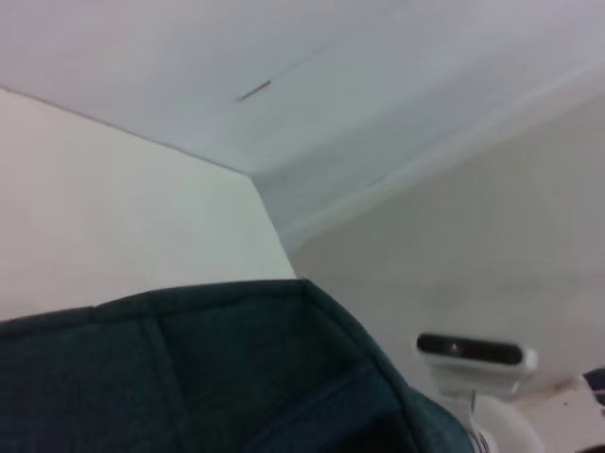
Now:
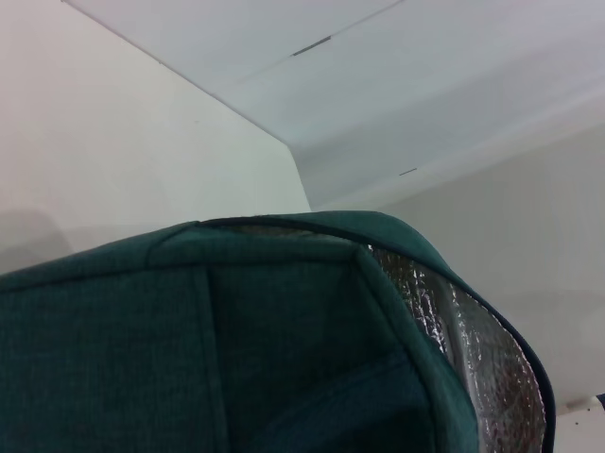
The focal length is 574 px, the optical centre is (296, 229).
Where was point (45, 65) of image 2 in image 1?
out of view
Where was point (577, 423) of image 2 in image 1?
[565, 403]
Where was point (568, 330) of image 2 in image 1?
[546, 315]
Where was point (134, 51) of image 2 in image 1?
[82, 118]
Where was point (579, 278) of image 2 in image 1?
[550, 264]
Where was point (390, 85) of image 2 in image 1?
[337, 111]
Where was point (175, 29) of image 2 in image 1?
[118, 94]
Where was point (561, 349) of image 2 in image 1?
[541, 334]
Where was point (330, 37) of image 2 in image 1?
[270, 81]
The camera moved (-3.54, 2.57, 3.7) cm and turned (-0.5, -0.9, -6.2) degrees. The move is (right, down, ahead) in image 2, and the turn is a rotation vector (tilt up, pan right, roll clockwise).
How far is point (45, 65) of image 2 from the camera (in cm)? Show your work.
Match in image 1: out of view, so can't triangulate
Depth ≈ 35.6 cm
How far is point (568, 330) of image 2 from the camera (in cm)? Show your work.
Match in image 1: (546, 315)
Lens distortion: small
Corrected for the turn = (546, 315) rotated by (0.5, 0.9, 6.2) degrees = (546, 338)
Parallax in x = 546 − 568 = -22 px
Pixels from centre = 546 − 296 = 250 px
Depth = (focal length × move right − pixels from centre × move ahead) / parallax = (574 × (-3.54) − 250 × 3.7) / (-22) = (-2031.96 − 925) / (-22) = -2956.96 / (-22) = 134.4 cm
